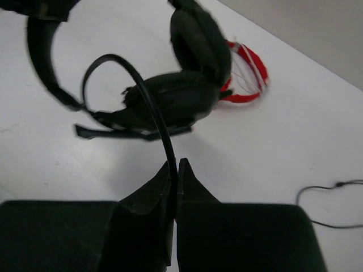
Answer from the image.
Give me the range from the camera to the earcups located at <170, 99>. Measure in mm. 195 mm
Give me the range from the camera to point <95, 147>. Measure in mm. 434 mm
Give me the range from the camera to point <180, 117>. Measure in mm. 207 mm
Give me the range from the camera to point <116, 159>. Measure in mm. 430 mm
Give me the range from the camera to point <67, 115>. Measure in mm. 450 mm
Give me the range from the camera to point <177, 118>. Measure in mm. 207 mm
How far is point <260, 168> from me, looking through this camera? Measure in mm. 465 mm
